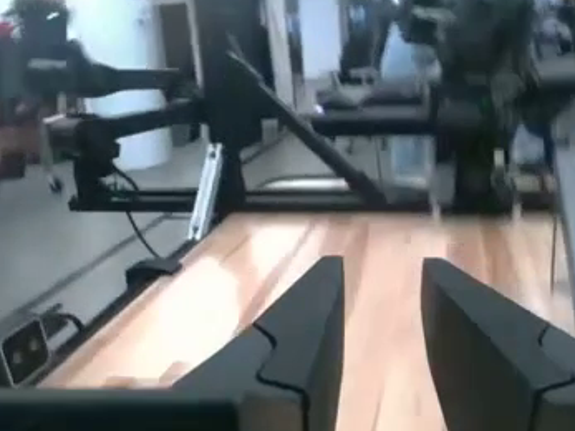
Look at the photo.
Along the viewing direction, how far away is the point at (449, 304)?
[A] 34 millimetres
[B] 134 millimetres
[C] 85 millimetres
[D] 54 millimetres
[C] 85 millimetres
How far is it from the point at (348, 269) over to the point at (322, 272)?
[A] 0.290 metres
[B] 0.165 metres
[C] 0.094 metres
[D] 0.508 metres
[D] 0.508 metres
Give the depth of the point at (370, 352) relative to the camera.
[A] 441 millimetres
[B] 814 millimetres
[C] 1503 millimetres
[A] 441 millimetres
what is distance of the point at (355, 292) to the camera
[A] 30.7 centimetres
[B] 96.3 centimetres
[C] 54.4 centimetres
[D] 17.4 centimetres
[C] 54.4 centimetres
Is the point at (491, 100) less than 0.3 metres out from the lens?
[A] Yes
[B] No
[B] No
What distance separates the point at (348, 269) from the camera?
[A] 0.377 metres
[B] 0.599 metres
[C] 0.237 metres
[B] 0.599 metres
